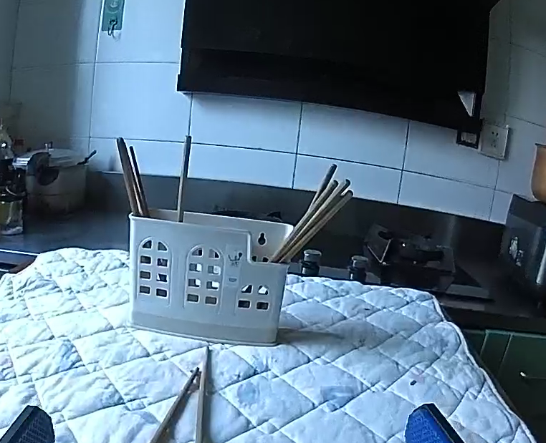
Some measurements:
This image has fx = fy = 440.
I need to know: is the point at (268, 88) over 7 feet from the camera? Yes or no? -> No
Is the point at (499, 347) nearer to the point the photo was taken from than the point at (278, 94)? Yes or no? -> Yes
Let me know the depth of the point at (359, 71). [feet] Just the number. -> 3.9
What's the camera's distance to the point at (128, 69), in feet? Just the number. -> 4.2
